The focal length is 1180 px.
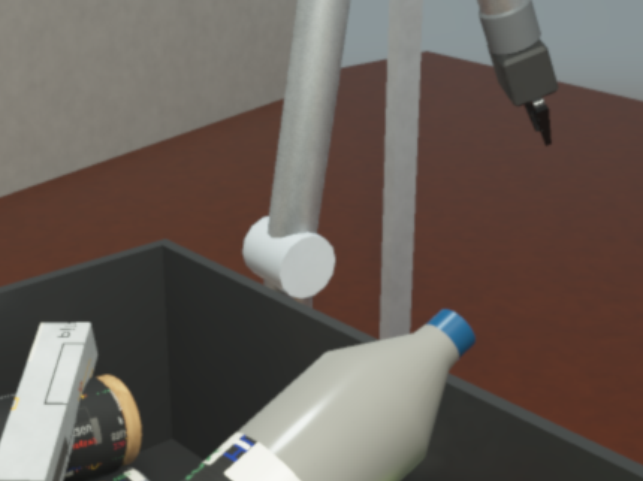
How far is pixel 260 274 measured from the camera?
1.32 m

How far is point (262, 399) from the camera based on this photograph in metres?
1.07

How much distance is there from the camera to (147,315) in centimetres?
114.7

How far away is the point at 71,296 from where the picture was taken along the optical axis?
1079 millimetres

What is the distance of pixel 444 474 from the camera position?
2.973 ft

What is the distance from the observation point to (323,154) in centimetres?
127.7

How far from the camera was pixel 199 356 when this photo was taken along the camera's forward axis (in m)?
1.13

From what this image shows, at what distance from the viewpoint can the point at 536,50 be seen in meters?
1.40
